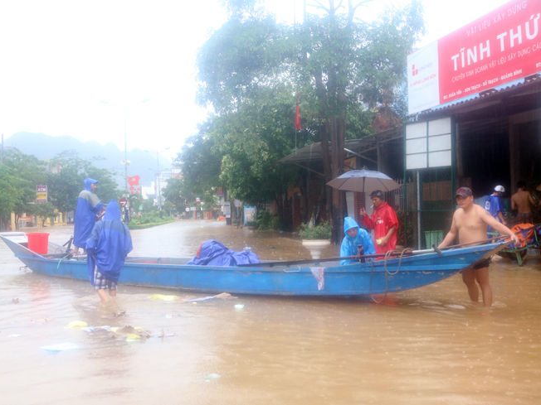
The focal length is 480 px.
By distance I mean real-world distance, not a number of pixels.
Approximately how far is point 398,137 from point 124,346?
1128cm

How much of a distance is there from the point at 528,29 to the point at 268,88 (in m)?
7.26

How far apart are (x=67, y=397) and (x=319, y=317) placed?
3431 mm

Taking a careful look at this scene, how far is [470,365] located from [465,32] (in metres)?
10.3

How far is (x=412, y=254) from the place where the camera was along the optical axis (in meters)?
6.40

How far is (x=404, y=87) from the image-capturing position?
18.4m

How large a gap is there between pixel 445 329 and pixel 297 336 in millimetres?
1684

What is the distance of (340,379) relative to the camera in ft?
12.7

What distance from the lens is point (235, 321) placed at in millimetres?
6126

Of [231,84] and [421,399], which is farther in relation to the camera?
[231,84]

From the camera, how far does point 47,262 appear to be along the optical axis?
1064cm

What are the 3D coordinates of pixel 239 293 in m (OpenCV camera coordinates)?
(-0.50, 1.46, 7.71)

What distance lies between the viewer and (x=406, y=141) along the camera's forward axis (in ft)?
42.4

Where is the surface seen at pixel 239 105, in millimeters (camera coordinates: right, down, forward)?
(-981, -3067, 15261)

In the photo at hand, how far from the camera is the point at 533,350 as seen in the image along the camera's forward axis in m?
4.53

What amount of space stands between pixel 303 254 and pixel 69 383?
468 inches

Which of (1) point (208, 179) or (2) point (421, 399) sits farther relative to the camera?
(1) point (208, 179)

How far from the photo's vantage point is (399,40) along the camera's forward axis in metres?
14.1

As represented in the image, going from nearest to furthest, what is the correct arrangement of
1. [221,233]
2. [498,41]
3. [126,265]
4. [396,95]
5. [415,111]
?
[126,265], [498,41], [415,111], [396,95], [221,233]

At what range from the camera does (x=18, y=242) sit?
1222cm

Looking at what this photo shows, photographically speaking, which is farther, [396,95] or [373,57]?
[396,95]

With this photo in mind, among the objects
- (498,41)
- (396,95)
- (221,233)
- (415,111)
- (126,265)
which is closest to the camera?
(126,265)

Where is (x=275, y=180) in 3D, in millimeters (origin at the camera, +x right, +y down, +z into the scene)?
(277, -1142, 24592)
